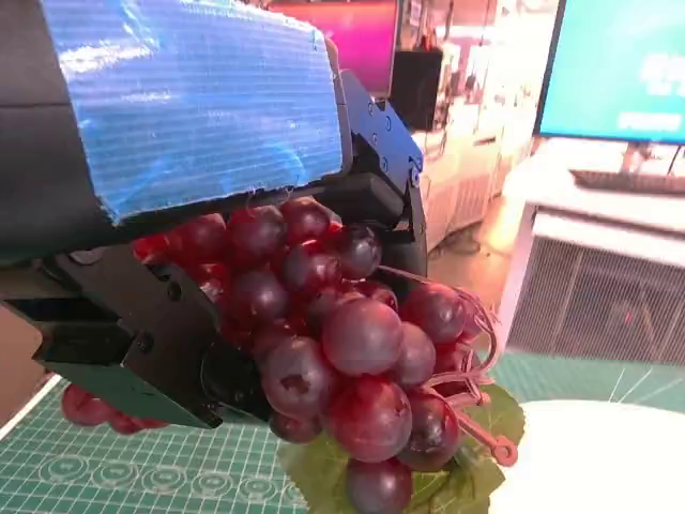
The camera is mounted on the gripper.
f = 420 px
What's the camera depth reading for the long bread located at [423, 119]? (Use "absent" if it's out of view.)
absent

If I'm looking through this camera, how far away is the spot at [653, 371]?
42.2 cm

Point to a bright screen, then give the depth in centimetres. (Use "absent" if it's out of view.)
[621, 64], 102.7 cm

